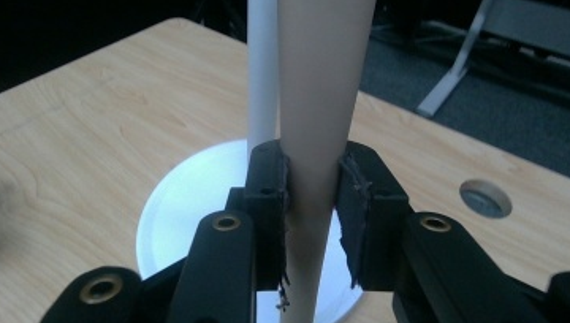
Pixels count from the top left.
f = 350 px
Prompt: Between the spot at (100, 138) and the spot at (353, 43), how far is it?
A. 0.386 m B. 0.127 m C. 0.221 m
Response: A

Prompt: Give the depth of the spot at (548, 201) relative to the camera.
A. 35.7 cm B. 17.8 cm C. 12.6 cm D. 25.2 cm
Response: A

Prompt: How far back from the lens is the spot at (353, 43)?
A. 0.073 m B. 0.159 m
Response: A

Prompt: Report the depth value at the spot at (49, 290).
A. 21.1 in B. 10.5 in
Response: B

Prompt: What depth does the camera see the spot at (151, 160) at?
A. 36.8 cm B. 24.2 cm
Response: A

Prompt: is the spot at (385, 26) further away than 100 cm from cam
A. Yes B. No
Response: A

